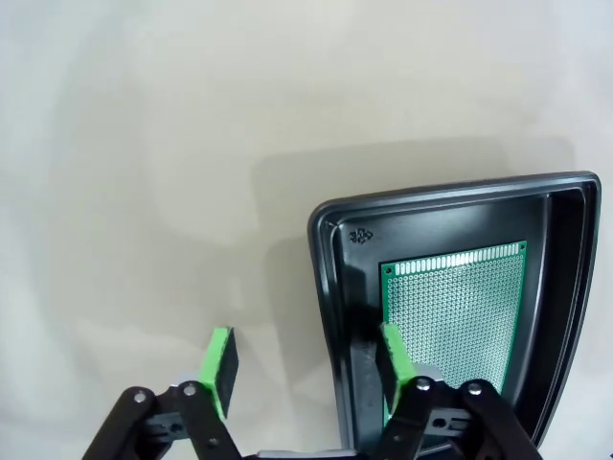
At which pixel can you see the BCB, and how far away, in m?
[455, 310], 0.159 m

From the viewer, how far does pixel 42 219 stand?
13.5 centimetres

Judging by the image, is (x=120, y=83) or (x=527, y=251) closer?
(x=120, y=83)

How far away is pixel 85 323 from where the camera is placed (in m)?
0.152

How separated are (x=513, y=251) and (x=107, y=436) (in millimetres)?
188

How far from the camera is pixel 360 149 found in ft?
0.447

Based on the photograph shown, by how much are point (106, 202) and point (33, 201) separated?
47 mm

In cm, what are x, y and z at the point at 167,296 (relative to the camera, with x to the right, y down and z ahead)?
(-6.4, 2.9, 15.0)

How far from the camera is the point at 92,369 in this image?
0.525 ft

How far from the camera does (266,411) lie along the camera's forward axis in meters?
0.172

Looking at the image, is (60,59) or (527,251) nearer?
(60,59)

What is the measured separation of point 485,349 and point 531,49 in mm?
162

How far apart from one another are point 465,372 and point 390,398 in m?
0.086

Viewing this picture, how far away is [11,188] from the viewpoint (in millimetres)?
129

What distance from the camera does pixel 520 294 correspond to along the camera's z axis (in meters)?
0.160

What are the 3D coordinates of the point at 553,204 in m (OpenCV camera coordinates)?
(0.126, -0.015, 0.144)

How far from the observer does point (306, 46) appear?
0.123 meters
